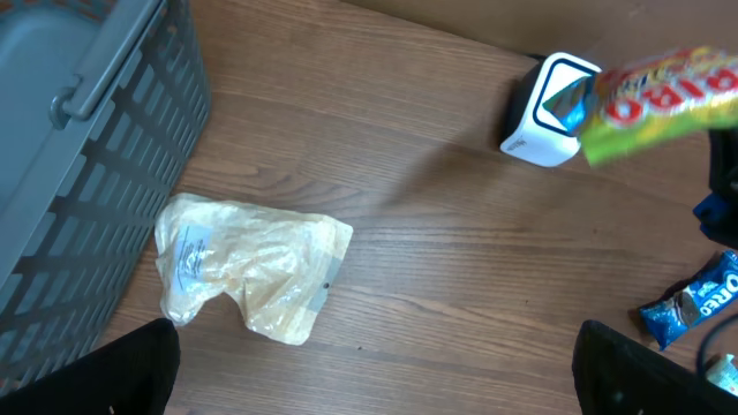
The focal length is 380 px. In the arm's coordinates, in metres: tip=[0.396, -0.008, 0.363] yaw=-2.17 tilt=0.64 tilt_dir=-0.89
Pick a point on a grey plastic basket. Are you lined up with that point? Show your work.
Grey plastic basket: pixel (106, 90)
Spot straight below the gripper: (306, 282)
Offset right in the picture ≈ -0.117 m
Offset up in the picture ≈ 0.107 m
Picture right, in the arm's axes = (cos(yaw), sin(yaw)) = (cos(-2.17), sin(-2.17)) = (-0.564, -0.826)
Picture up, in the arm's axes = (-sin(yaw), cos(yaw)) = (0.826, -0.564)
Move = offset right × picture right + offset up × picture up = -0.117 × (-0.564, -0.826) + 0.107 × (0.826, -0.564) = (0.154, 0.036) m
Goal = tip + move = (0.396, -0.008) + (0.154, 0.036) = (0.550, 0.028) m
Length of the move = √(0.154² + 0.036²) = 0.158 m
Lined up (within 0.02 m)? 0.158 ≥ 0.02, so no
